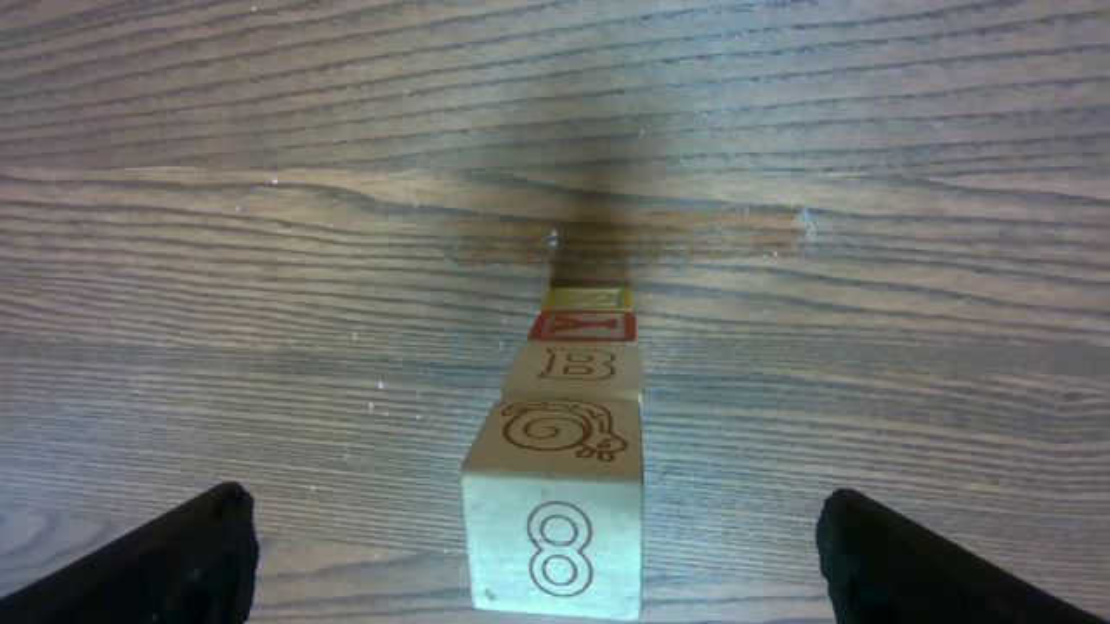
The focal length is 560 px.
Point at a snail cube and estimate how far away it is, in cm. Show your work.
Pixel: (552, 468)
Edge pixels: (463, 507), (642, 507)
Apparent size = 642 - 463 = 179 px
Real size ≈ 2.9 cm
Depth = focal length · real size / apparent size = 560 · 2.9 / 179 = 9.1 cm
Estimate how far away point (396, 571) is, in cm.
25.4
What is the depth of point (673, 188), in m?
0.193
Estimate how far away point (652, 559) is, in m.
0.234
